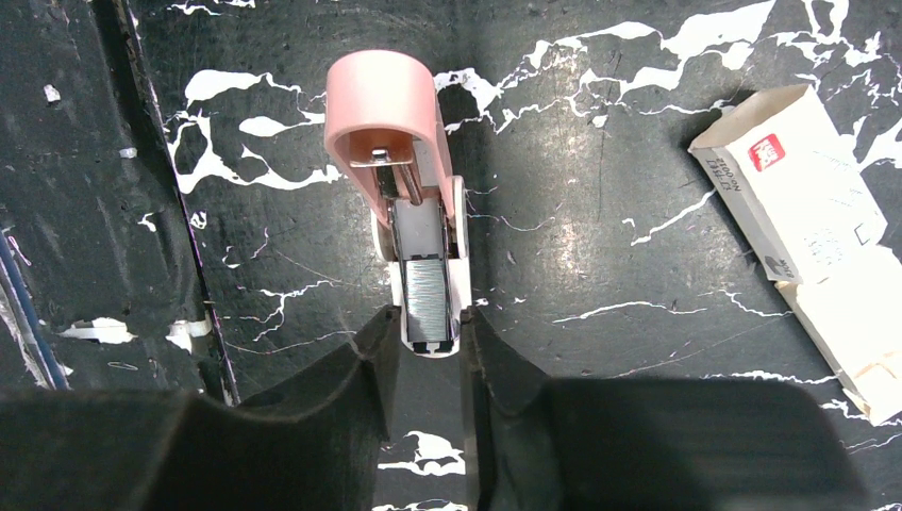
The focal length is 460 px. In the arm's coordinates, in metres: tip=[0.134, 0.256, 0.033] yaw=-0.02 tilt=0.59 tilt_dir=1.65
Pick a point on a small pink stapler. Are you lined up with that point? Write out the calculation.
Small pink stapler: at (386, 143)
Where the gripper would land: (428, 311)
Offset right in the image ~ -0.003 m
Offset up in the image ~ 0.055 m
Image right, in the arm's axes = (cos(yaw), sin(yaw)) = (cos(-0.02), sin(-0.02)) = (1.000, -0.020)
Image up, in the arm's axes = (-sin(yaw), cos(yaw)) = (0.020, 1.000)
Move = offset right * image right + offset up * image up = -0.003 * (1.000, -0.020) + 0.055 * (0.020, 1.000) = (-0.002, 0.055) m
Goal = tip + move = (0.134, 0.256) + (-0.002, 0.055) = (0.132, 0.311) m
Length of the move = sqrt((-0.002)**2 + 0.055**2) = 0.055 m
Lined up (within 0.02 m)? 0.055 >= 0.02, so no
